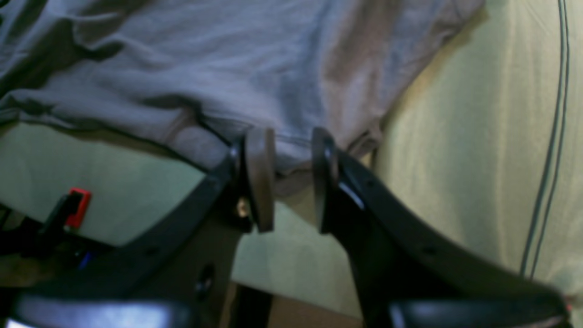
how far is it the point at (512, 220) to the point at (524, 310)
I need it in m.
~0.174 metres
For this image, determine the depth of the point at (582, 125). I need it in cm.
17.3 centimetres from the camera.
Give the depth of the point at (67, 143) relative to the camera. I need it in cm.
Looks like 23.9 centimetres.
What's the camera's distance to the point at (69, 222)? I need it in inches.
The camera is 8.8 inches from the point at (69, 222).
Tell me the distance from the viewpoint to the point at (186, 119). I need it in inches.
Around 8.7 inches.
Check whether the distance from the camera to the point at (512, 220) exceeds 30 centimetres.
No
